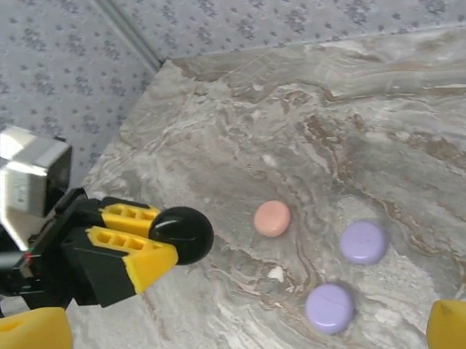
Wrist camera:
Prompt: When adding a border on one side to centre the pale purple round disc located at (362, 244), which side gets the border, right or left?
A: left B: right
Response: B

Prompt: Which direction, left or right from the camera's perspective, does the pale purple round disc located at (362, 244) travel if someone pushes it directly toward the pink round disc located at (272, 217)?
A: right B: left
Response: B

